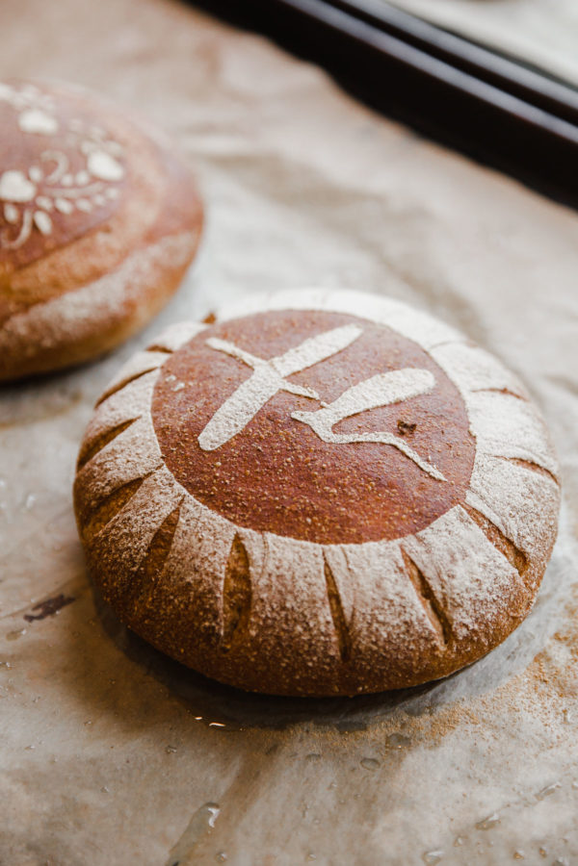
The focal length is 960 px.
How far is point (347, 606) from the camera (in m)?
0.410
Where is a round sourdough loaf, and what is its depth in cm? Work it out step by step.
Position in the image: (317, 495)
Edges: (78, 483), (556, 510)
Apparent size = sqrt((556 - 78)^2 + (510 - 483)^2) = 479 px
Actual size: about 21.5 cm
Distance from the camera = focal length * actual size / apparent size = 960 * 21.5 / 479 = 43.1 cm
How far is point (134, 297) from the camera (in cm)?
57.7
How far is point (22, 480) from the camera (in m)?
0.544
